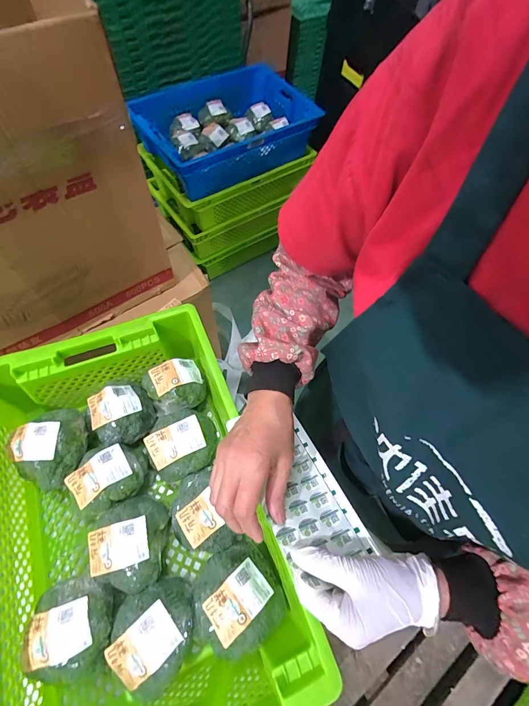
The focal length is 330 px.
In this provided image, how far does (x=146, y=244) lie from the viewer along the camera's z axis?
0.72 metres

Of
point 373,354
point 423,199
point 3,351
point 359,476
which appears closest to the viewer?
point 423,199

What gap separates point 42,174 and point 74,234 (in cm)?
12.0

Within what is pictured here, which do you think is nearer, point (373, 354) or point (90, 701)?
point (373, 354)

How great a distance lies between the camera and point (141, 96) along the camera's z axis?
109.9cm

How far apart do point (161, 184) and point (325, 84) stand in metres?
0.70

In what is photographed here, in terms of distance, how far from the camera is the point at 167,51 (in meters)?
1.08

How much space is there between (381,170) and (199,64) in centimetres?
133.3

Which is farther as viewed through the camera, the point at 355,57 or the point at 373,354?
the point at 355,57

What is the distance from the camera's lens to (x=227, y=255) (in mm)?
1431

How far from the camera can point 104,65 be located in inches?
18.44

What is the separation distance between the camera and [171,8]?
1.01 meters

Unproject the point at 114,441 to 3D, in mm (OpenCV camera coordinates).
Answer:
(-267, 158, 580)

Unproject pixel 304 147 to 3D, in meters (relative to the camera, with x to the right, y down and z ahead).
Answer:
(0.148, -0.757, 1.197)

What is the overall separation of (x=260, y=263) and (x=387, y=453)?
4.647 ft

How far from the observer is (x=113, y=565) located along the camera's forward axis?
470 mm

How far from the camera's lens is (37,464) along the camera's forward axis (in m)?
0.52

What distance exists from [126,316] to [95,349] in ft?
0.83

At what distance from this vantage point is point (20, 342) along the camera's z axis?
0.71m

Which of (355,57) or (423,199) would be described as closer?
(423,199)

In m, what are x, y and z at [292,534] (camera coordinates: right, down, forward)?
(0.028, 0.179, 0.322)

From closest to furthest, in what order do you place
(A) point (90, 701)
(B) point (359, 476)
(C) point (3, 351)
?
1. (B) point (359, 476)
2. (A) point (90, 701)
3. (C) point (3, 351)

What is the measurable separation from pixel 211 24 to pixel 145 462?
1.38 meters
